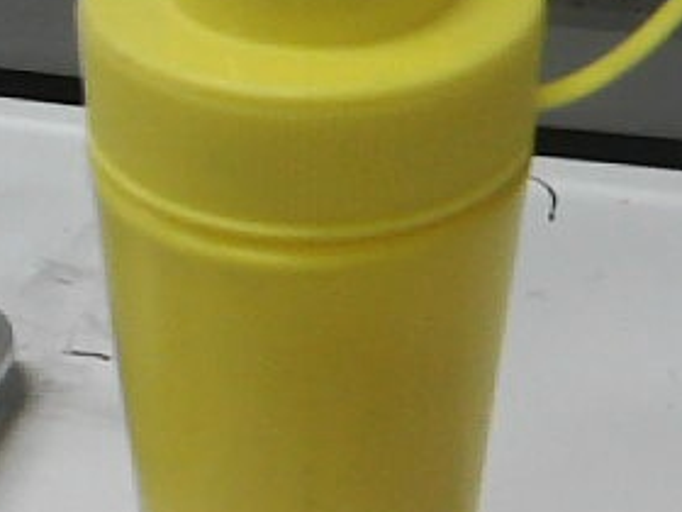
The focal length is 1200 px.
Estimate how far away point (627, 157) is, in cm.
42.6
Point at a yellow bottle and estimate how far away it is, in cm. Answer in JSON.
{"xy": [310, 40], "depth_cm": 14.2}
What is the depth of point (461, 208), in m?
0.15
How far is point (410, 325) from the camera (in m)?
0.16
